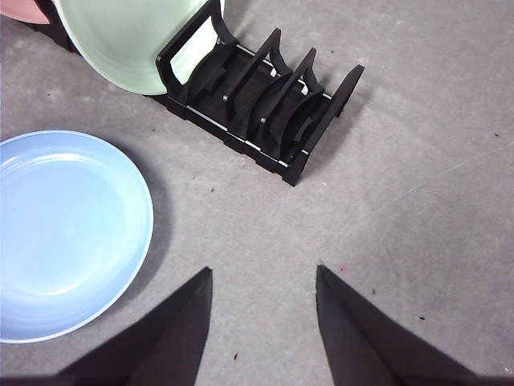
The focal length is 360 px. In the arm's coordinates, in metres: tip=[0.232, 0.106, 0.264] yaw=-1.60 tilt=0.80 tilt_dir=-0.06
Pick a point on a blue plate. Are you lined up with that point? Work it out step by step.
Blue plate: at (68, 233)
Spot straight below the gripper: (253, 329)
Error right in the picture ≈ -0.181 m
Error up in the picture ≈ 0.084 m
Picture right, in the arm's axes = (cos(yaw), sin(yaw)) = (cos(-1.60), sin(-1.60)) = (-0.029, -1.000)
Picture up, in the arm's axes = (-sin(yaw), cos(yaw)) = (1.000, -0.029)
Move = error right · picture right + error up · picture up = -0.181 · (-0.029, -1.000) + 0.084 · (1.000, -0.029) = (0.089, 0.179) m
Goal = tip + move = (0.232, 0.106) + (0.089, 0.179) = (0.321, 0.285) m
Distance to move = √(0.089² + 0.179²) = 0.200 m
Lined up (within 0.02 m)? 0.200 ≥ 0.02, so no
